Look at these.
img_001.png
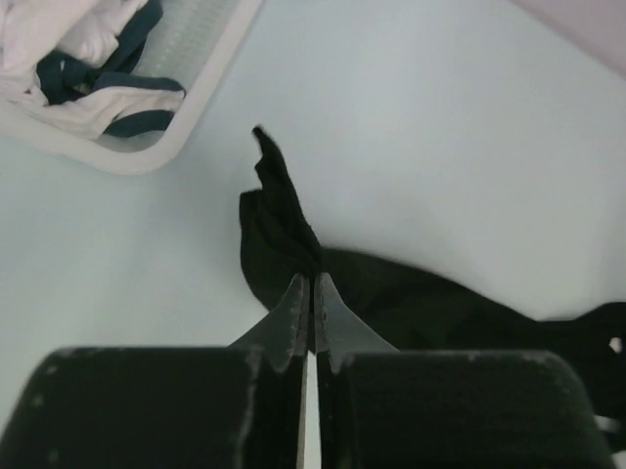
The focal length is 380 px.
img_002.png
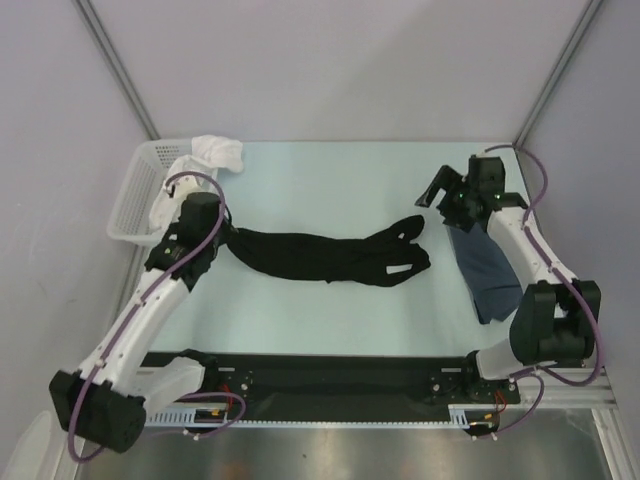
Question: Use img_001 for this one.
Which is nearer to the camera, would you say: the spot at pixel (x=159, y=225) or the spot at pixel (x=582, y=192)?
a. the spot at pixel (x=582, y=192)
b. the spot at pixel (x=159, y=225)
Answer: b

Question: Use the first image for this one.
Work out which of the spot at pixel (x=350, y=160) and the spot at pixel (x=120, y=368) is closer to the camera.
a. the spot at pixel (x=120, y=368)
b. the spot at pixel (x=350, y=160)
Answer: a

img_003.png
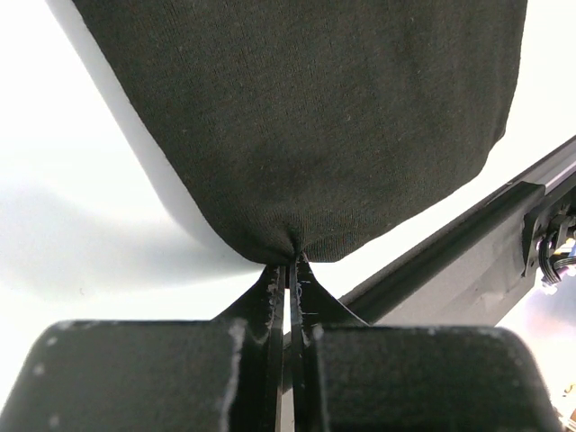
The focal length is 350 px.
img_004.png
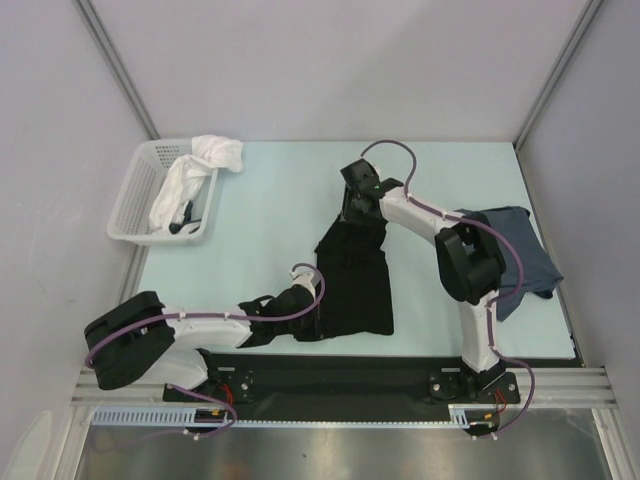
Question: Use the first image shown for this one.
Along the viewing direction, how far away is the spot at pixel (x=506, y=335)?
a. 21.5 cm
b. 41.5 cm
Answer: b

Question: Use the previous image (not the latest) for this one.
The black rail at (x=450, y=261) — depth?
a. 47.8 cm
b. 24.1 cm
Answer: b

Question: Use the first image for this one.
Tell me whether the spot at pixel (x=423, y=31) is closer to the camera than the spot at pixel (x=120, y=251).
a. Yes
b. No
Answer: b

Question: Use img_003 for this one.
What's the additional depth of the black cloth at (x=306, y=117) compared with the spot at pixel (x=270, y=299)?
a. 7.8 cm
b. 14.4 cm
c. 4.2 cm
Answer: c

